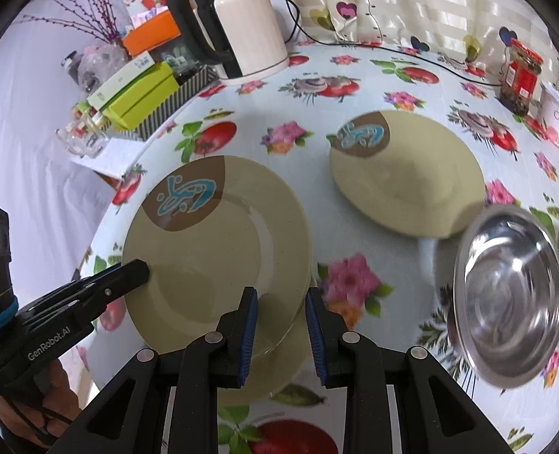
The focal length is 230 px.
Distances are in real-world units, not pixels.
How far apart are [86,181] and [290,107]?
3.264 ft

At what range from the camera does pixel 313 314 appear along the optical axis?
0.096m

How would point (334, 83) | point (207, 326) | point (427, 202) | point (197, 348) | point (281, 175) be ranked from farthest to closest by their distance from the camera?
point (334, 83) → point (281, 175) → point (427, 202) → point (207, 326) → point (197, 348)

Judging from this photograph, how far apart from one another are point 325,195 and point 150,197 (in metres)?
0.147

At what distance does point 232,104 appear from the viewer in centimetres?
31.4

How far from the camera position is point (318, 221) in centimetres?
18.2

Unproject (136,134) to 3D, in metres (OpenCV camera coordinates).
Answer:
(-0.266, -0.176, 0.336)

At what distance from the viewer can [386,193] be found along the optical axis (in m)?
0.171

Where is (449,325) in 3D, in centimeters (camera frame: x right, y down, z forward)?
(12.1, 6.8, 11.6)

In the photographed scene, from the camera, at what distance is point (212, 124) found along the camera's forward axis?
0.984ft

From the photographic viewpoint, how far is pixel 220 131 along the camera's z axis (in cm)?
28.4

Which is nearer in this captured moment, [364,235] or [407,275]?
[407,275]

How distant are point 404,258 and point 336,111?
191 millimetres

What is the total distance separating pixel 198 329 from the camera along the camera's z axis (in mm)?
134

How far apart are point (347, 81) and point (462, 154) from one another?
0.203 m

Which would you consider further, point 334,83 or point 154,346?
point 334,83

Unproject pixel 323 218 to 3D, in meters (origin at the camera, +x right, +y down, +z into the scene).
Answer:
(0.036, -0.007, 0.183)

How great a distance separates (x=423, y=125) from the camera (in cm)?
18.3

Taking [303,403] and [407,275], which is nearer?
[303,403]

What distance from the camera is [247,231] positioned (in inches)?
5.87

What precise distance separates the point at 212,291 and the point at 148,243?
67 millimetres

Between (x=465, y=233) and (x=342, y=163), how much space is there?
114 mm

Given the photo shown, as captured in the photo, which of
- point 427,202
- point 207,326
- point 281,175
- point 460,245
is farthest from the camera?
point 281,175
